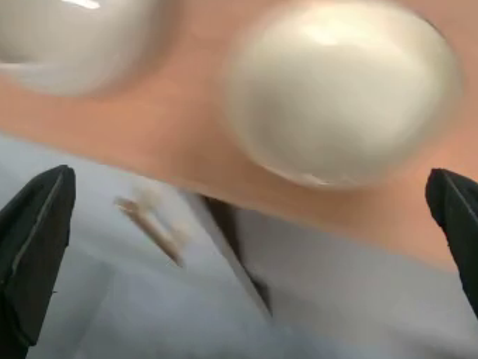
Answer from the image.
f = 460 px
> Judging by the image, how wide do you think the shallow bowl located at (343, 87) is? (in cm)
About 13.8 centimetres.
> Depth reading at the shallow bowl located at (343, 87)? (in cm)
About 30.9 centimetres.
